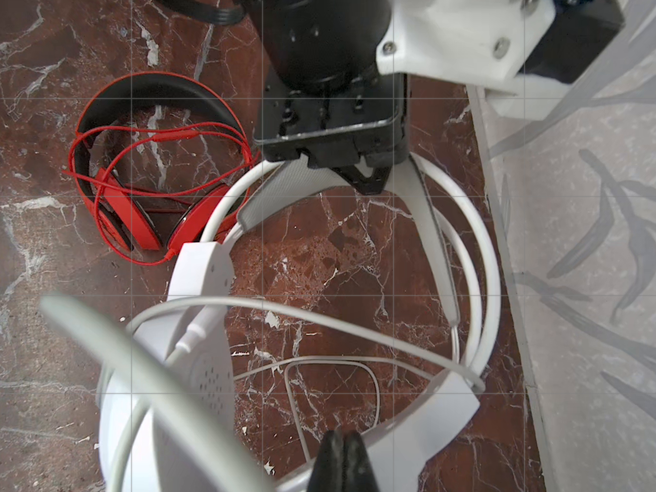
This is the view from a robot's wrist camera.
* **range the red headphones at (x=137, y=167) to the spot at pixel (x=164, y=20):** 18.3 cm
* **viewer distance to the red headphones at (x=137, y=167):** 38.7 cm
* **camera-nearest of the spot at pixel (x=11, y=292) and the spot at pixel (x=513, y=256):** the spot at pixel (x=11, y=292)
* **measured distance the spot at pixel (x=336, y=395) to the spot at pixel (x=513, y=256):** 36.5 cm
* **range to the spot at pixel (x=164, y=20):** 42.4 cm
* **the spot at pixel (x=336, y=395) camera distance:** 40.6 cm
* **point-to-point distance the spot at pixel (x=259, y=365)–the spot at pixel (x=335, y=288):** 12.8 cm
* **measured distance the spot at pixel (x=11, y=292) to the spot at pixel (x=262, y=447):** 29.9 cm
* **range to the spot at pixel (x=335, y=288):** 42.9 cm
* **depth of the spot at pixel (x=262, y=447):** 37.3 cm
